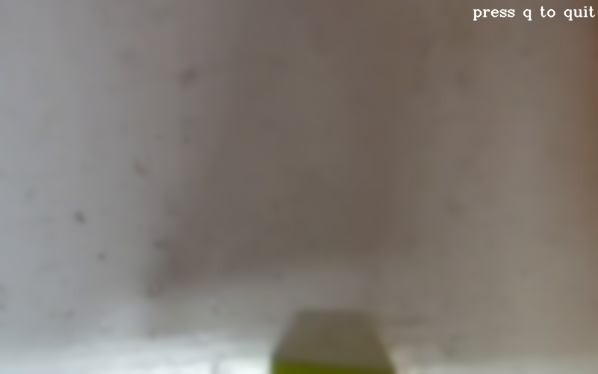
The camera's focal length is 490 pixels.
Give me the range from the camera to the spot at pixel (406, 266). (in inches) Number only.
4.7

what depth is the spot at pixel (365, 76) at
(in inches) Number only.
4.3

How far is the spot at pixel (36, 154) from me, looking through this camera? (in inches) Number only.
4.3

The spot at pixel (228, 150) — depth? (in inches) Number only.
4.4

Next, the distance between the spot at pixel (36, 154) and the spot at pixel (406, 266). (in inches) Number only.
3.6

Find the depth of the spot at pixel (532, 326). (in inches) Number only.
4.9

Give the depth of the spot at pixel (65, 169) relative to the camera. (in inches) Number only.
4.3

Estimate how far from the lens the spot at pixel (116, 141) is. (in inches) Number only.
4.3

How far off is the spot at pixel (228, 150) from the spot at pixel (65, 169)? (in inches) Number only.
1.5

